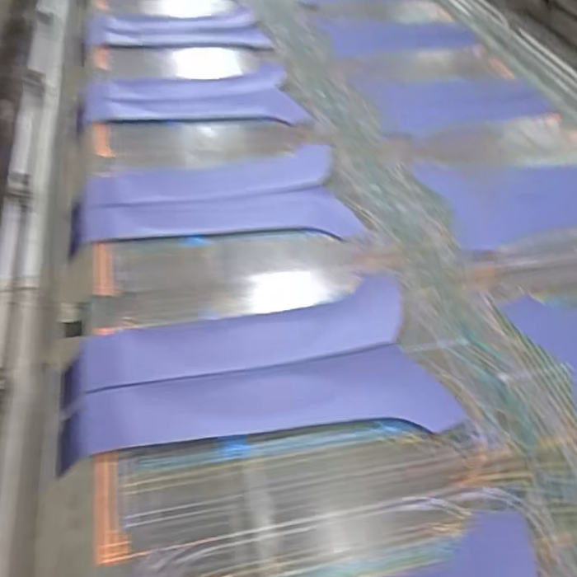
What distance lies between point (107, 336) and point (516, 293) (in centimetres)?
65.4

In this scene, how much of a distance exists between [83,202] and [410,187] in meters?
0.636

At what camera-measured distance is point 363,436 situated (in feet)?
2.414

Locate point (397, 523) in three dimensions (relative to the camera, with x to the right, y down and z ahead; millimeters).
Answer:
(125, 269, 661)

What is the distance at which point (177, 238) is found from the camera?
0.991 metres

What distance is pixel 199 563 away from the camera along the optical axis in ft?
2.016

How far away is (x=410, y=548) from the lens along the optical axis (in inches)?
25.17

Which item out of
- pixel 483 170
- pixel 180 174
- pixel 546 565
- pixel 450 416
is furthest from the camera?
pixel 483 170

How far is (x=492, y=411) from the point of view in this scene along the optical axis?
0.781 metres

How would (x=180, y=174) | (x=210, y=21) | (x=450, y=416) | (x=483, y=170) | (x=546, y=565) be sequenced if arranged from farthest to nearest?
(x=210, y=21) → (x=483, y=170) → (x=180, y=174) → (x=450, y=416) → (x=546, y=565)

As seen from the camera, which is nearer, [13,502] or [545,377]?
[13,502]

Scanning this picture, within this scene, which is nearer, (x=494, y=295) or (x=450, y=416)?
(x=450, y=416)

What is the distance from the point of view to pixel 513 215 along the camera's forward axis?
53.42 inches

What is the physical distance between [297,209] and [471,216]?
51.6cm

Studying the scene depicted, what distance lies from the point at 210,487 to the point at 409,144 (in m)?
0.911

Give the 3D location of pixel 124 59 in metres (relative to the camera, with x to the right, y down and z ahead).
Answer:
(-0.447, -0.621, 1.569)

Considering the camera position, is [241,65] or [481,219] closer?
[481,219]

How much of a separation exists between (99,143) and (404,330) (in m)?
0.716

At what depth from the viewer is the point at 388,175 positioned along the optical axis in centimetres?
118.8

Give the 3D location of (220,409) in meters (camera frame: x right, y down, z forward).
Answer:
(-0.090, 0.159, 0.763)

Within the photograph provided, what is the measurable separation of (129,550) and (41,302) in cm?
40.5

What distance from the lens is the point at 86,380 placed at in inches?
30.08

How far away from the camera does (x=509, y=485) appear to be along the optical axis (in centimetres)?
70.1
